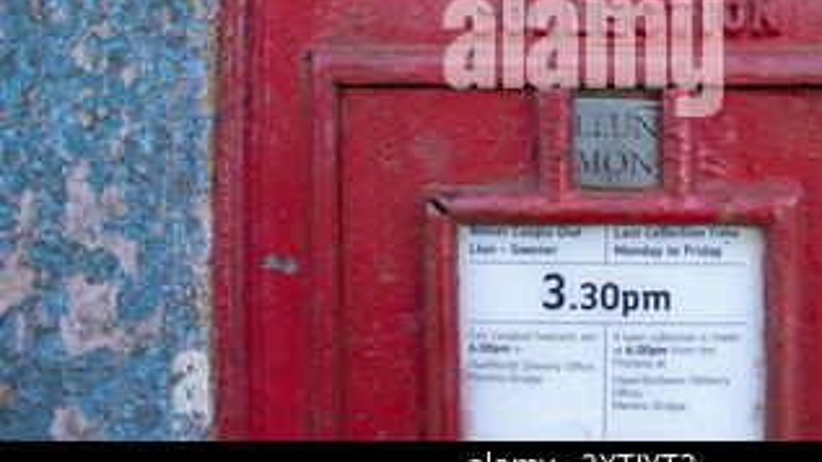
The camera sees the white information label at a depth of 22.5 in.
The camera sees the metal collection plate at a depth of 22.1 in.
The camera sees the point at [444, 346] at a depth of 22.4 in.
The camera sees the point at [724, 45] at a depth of 22.2 in.
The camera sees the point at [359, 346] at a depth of 22.6 in.
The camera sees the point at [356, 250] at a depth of 22.5 in.
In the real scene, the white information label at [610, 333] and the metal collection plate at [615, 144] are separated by 2.6 in, point to point.
